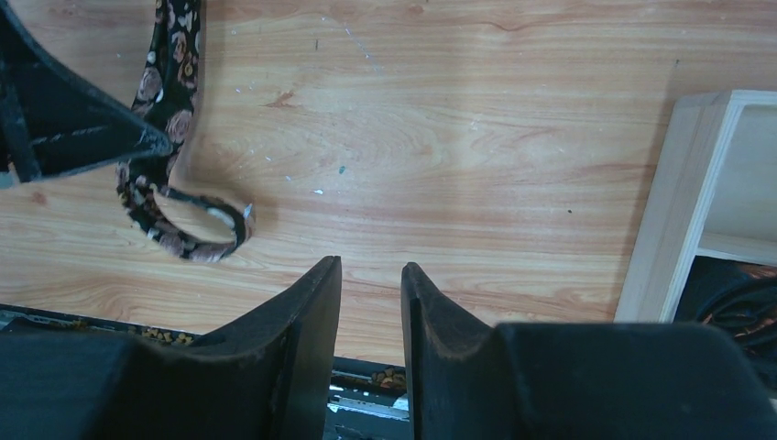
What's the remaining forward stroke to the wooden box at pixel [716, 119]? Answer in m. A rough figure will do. Roughly 0.08 meters.
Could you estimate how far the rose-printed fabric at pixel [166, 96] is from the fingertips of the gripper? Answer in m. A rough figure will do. Approximately 0.21 meters.
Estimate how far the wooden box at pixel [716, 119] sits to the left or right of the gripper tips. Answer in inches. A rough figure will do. Something like 7 inches to the right.
